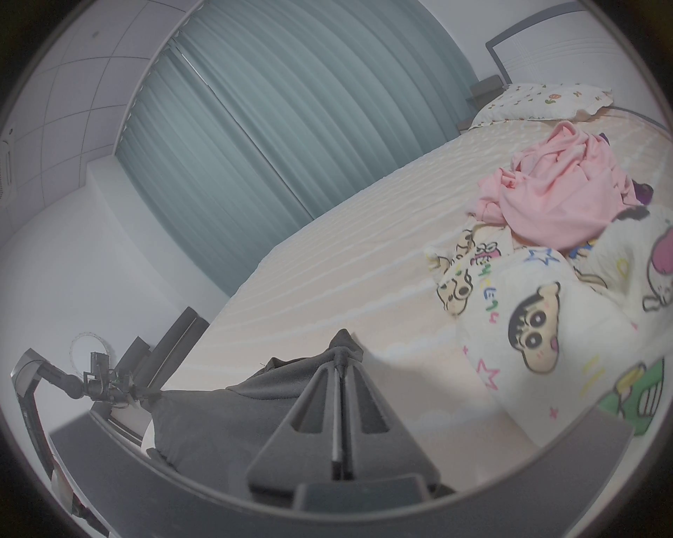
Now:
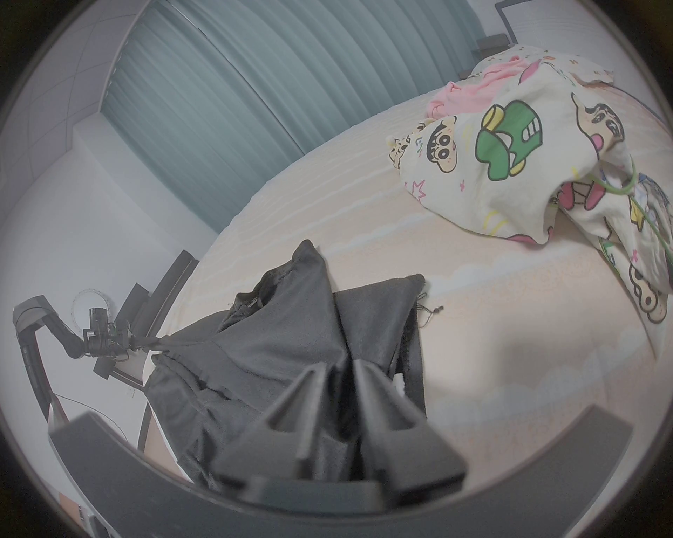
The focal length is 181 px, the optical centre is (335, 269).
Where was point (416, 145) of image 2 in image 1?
[485, 298]
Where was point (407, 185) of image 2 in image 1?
[467, 354]
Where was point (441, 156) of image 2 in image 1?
[529, 343]
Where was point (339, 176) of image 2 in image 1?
[358, 278]
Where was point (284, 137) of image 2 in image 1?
[291, 201]
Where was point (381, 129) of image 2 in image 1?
[396, 204]
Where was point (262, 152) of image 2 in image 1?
[270, 215]
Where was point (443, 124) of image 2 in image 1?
[539, 294]
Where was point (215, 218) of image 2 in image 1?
[222, 276]
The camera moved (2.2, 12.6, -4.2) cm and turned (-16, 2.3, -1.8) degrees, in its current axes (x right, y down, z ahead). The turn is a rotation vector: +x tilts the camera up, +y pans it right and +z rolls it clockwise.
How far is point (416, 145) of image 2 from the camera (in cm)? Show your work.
Match in image 1: (485, 298)
Lens distortion: too large to triangulate
Depth ≈ 15.8 cm
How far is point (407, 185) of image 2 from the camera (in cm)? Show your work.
Match in image 1: (467, 354)
Lens distortion: too large to triangulate
Depth ≈ 17.9 cm
